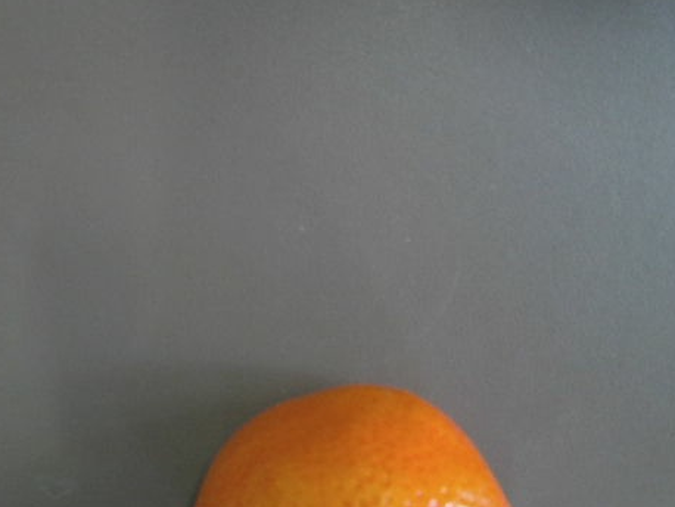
Prompt: Any idea how far point (295, 308) is from point (610, 260)? I need it in centimetres.
Response: 8.1 centimetres

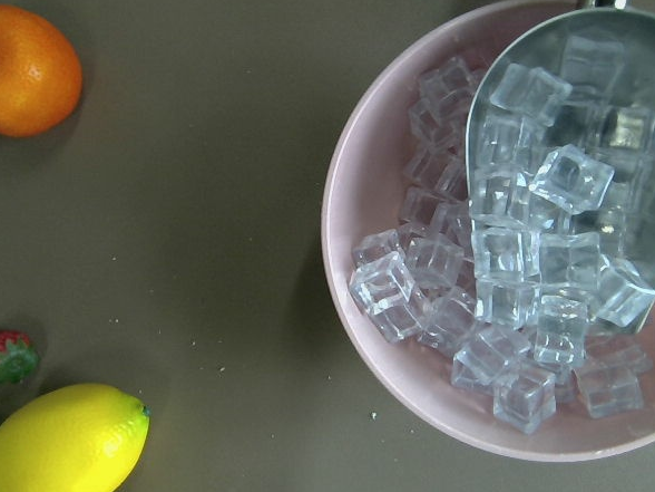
Prompt: Any idea how far point (339, 340) is from point (124, 131)? I need it in centimetres.
Response: 19.1 centimetres

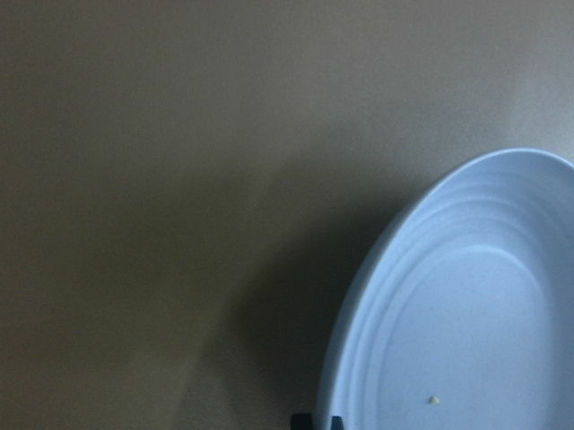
Prompt: Any idea how far point (117, 102) is from point (311, 296)? I need it in centimetres.
Response: 11.5 centimetres

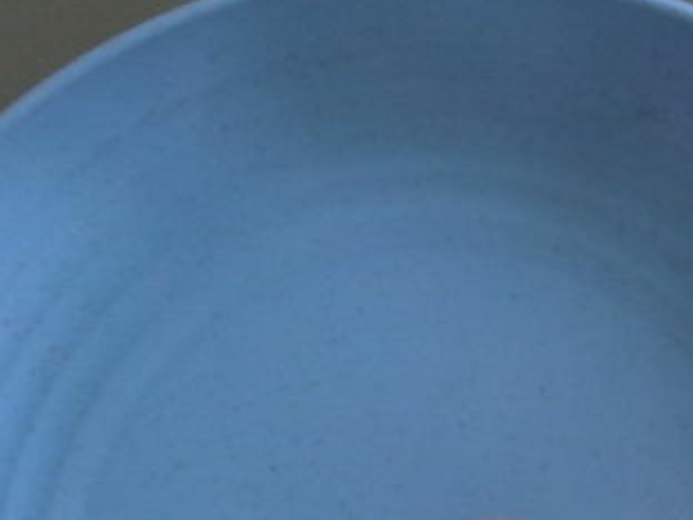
Prompt: Any idea how far point (478, 385) is from point (374, 372)? I need it in centimetres.
Response: 2.0 centimetres

